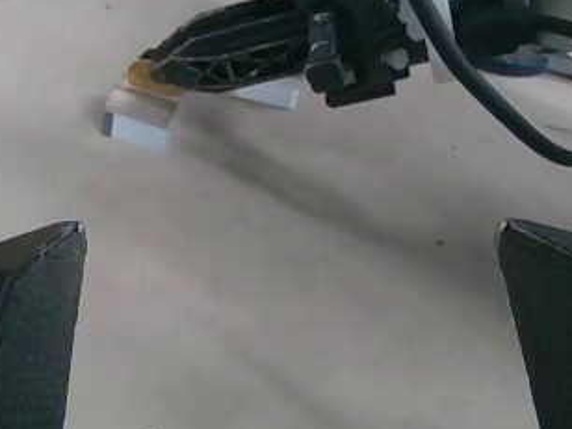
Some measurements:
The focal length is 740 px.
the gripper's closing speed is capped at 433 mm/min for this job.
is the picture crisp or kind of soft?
kind of soft and grainy
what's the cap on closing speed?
433 mm/min
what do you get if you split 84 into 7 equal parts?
each part is 12.
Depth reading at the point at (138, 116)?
12.2 inches.
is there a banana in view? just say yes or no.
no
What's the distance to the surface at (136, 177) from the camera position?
11.9 inches.
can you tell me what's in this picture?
a black robotic gripper reaches in from the top over a pale surface, near a small whitish object with a yellowish-brown round piece by it, while two dark gripper fingers show at the left and right edges.
